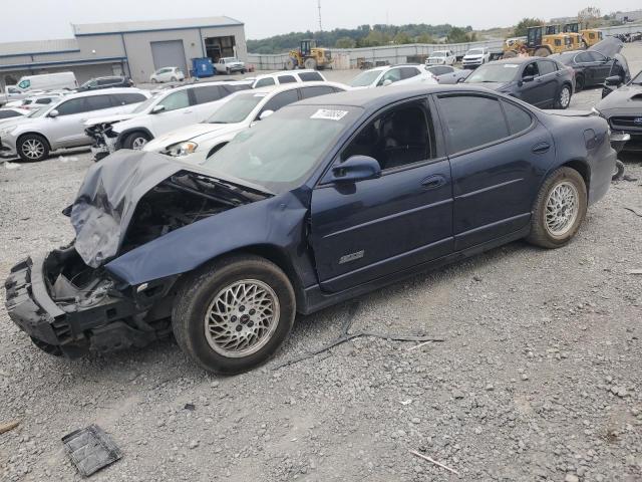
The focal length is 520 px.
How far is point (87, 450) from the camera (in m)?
2.771
